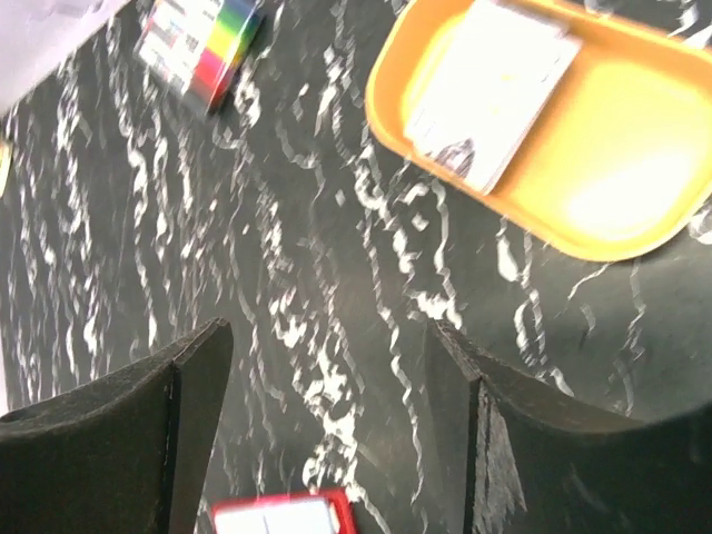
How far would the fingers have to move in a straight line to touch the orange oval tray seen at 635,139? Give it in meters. 0.203
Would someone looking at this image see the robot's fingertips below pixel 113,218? yes
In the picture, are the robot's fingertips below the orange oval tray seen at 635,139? yes
